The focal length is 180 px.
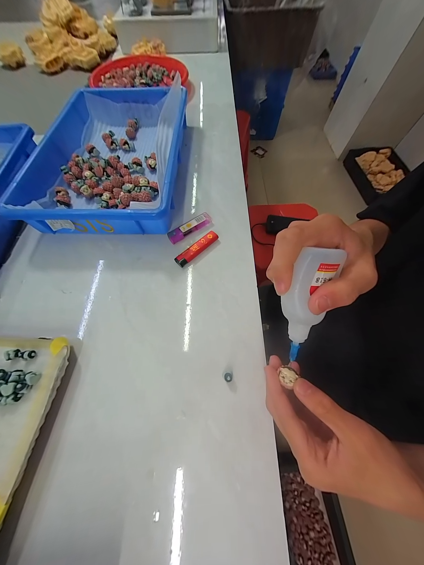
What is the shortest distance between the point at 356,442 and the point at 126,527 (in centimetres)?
22.0

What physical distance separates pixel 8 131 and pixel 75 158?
0.402ft

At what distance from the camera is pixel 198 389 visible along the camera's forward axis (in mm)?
218

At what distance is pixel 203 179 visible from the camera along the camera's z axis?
1.218ft

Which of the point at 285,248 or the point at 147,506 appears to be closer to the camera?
the point at 285,248

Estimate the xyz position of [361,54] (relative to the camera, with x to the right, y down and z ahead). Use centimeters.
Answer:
(98.5, -149.6, 121.4)

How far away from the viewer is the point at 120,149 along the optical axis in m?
0.40

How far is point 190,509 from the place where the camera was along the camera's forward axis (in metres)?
0.18

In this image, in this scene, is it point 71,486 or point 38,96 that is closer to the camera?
point 71,486

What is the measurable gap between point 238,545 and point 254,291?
248 millimetres

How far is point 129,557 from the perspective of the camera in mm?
165

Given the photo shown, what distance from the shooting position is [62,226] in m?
0.29

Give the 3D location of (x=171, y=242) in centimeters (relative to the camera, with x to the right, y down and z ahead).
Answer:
(-6.6, -6.6, 30.2)

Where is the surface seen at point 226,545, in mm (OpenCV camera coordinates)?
(13, 236, 166)

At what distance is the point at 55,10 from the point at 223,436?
1329 millimetres

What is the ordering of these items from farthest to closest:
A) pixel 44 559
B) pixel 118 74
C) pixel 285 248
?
1. pixel 118 74
2. pixel 44 559
3. pixel 285 248

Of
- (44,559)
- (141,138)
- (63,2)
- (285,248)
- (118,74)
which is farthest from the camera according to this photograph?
(63,2)

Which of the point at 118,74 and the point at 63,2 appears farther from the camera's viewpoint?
the point at 63,2

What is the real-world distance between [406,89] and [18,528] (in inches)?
88.77

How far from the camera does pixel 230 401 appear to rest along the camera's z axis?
0.21 meters

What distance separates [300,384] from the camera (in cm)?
16.1

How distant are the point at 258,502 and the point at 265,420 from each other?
6.6 cm

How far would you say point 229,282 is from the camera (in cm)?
27.5
